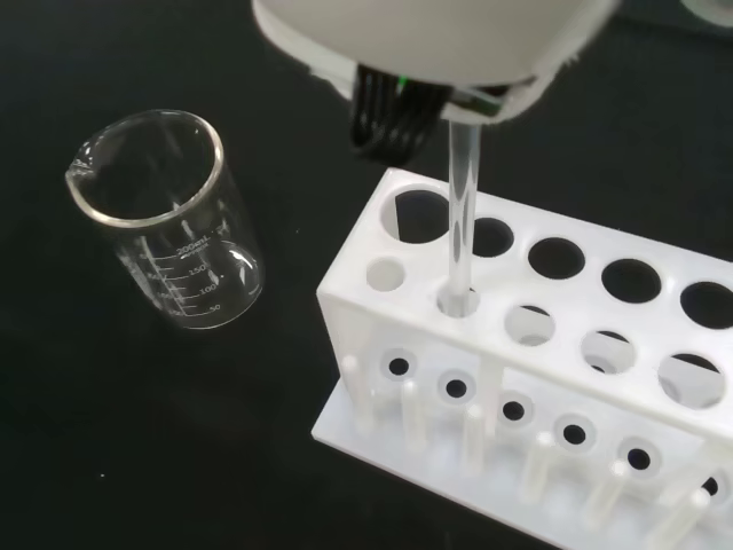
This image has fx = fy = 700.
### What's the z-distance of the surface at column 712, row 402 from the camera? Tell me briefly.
25.3cm.

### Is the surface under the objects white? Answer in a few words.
No, it is black.

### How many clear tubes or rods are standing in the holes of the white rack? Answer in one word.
One

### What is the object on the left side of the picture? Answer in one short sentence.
It is a clear glass beaker with white measurement markings.

